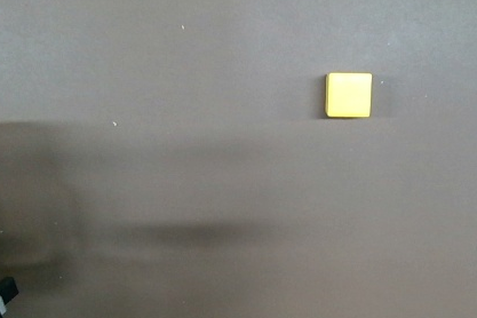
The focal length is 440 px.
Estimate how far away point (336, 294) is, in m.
0.626
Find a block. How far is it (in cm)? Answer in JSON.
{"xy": [348, 88], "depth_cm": 51.6}
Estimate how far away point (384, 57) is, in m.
0.544
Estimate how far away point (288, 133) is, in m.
0.569
